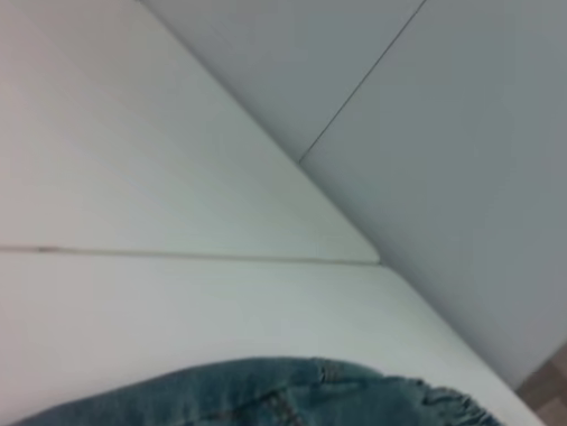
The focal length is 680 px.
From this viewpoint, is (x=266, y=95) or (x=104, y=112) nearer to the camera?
(x=104, y=112)

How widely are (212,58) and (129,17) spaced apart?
0.123 meters

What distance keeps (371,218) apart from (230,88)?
0.285 metres

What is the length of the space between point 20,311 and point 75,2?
578 mm

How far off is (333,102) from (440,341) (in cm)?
33.8

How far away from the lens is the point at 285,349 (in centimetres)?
48.3

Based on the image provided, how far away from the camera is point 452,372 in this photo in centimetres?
64.3

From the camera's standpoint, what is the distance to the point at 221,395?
313 mm

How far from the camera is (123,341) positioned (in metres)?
0.380

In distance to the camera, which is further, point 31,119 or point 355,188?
point 355,188

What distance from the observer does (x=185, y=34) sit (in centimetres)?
100.3

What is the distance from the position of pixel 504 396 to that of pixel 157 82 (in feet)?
1.646

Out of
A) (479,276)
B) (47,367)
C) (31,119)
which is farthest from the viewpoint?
(479,276)

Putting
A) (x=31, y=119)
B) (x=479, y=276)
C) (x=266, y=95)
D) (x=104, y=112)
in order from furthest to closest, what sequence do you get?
(x=266, y=95)
(x=479, y=276)
(x=104, y=112)
(x=31, y=119)

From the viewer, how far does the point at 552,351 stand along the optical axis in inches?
28.35

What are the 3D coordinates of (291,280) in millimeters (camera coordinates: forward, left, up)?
(582, -7, -58)

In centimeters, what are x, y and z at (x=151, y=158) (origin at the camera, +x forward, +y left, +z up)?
(60.3, 11.5, 4.8)

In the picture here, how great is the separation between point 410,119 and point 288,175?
16.0 cm

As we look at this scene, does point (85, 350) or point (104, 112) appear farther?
point (104, 112)

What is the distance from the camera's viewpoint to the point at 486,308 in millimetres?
756

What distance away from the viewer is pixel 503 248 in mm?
748

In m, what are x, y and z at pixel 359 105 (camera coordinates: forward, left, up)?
(0.848, -0.094, 0.133)

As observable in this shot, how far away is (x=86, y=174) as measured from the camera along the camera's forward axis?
50.5cm
